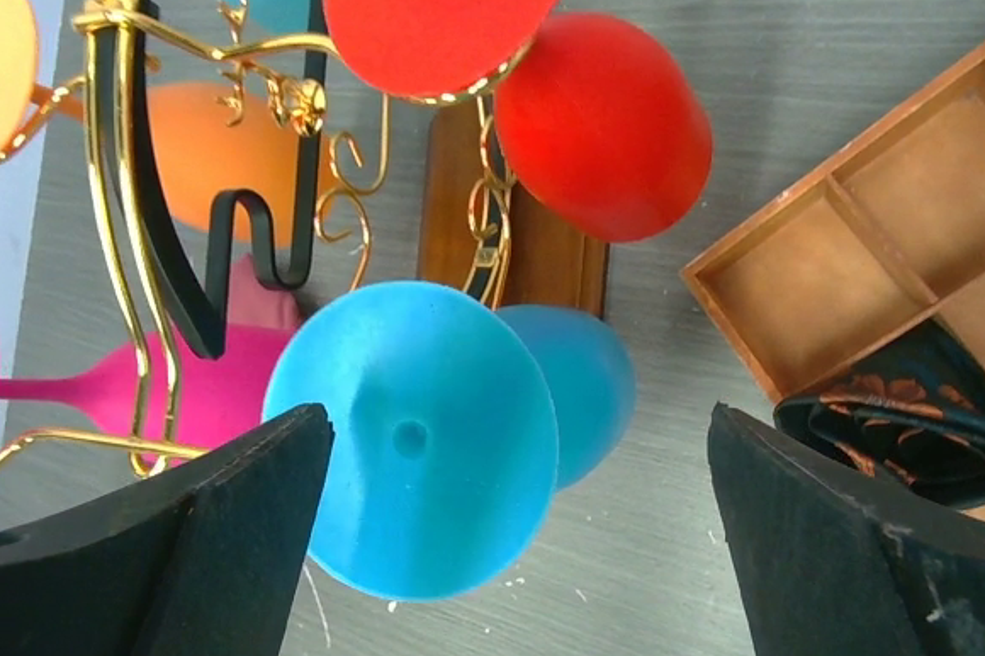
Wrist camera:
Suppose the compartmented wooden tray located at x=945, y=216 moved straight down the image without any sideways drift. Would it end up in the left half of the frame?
no
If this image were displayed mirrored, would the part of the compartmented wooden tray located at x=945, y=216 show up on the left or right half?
left
